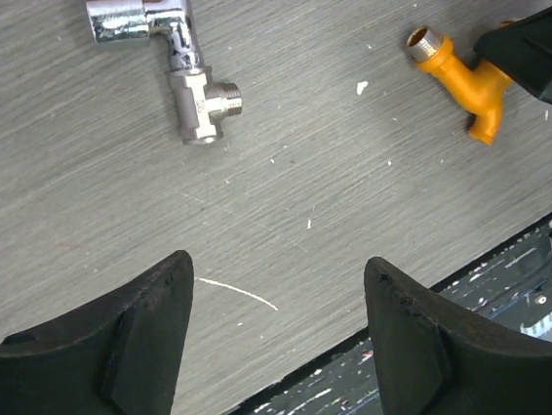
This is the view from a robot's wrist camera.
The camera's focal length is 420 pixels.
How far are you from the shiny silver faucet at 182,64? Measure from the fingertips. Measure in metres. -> About 0.149 m.
